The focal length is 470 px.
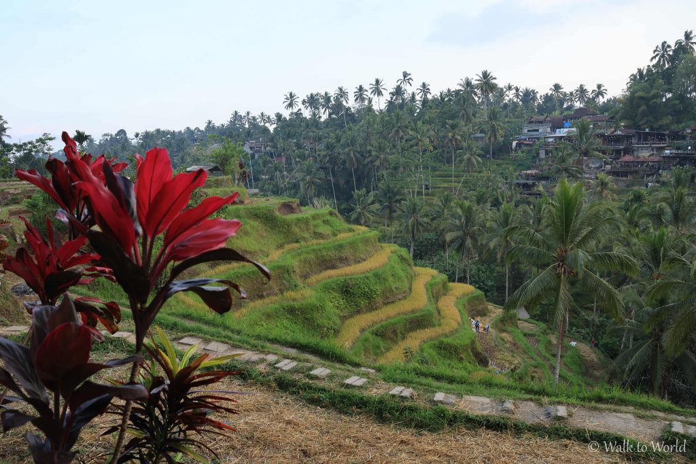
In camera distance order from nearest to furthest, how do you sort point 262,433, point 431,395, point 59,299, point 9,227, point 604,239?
point 262,433 → point 431,395 → point 59,299 → point 9,227 → point 604,239

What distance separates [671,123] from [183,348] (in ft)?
162

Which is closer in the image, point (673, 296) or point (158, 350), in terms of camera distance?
point (158, 350)

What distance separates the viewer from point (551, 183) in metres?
42.7

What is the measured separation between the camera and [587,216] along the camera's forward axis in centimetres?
1138

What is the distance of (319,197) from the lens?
4759 centimetres

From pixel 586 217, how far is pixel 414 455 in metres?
9.35

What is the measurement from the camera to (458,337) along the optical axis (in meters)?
17.8

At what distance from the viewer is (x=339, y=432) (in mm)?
4258

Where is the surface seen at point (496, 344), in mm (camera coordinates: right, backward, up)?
(6693, -21250, -5085)

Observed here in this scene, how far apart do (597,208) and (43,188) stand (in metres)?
11.7

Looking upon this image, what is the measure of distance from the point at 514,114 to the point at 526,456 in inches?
2703

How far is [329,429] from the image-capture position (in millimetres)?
4320

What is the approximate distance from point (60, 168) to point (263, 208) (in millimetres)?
16596

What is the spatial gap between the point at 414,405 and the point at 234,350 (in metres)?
2.95

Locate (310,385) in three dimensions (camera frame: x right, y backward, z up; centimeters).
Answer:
(-41, -525, -171)

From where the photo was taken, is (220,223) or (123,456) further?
(123,456)

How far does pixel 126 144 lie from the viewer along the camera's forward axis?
243 ft

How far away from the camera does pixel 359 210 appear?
36.9 m

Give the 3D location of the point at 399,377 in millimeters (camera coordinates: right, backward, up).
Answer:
(646, -5938, -1832)

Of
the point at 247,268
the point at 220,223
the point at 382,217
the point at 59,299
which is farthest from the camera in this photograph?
the point at 382,217

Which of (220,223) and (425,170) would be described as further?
(425,170)

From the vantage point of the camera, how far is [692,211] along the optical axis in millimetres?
22281
